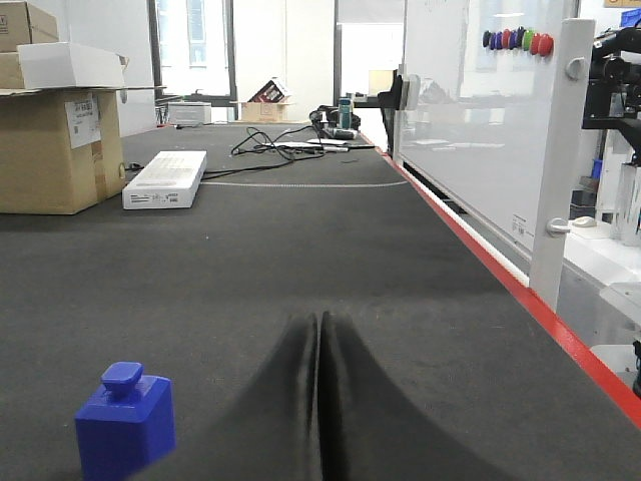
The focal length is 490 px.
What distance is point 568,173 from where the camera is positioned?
0.621m

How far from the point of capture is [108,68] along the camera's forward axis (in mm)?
1022

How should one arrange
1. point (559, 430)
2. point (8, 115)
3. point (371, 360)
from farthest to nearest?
1. point (8, 115)
2. point (559, 430)
3. point (371, 360)

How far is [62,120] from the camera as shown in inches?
37.24

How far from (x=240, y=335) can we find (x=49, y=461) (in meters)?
0.215

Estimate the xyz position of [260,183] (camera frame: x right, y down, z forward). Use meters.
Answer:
(-0.165, -0.110, 1.334)

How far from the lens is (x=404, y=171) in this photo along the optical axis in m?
1.592

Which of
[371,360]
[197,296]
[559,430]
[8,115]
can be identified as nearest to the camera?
[371,360]

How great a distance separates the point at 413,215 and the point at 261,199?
356 millimetres

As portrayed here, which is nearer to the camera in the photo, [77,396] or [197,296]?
[77,396]

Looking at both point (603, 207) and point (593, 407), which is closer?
point (593, 407)

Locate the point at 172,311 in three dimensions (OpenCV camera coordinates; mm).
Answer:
(-178, 104, 592)

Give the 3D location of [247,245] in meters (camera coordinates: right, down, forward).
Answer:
(-0.125, 0.035, 0.834)

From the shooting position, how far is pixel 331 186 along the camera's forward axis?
4.308ft

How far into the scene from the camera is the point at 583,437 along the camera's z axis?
15.09 inches

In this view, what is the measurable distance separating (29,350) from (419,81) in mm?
1267

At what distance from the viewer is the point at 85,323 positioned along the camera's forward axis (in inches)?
22.07

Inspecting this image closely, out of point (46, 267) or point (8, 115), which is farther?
point (8, 115)

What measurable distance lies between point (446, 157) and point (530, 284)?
0.539 metres

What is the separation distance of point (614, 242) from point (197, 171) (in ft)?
5.076

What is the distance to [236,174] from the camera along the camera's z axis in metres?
1.460

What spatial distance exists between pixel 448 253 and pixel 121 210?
669 mm

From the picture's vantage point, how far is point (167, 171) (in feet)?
4.014
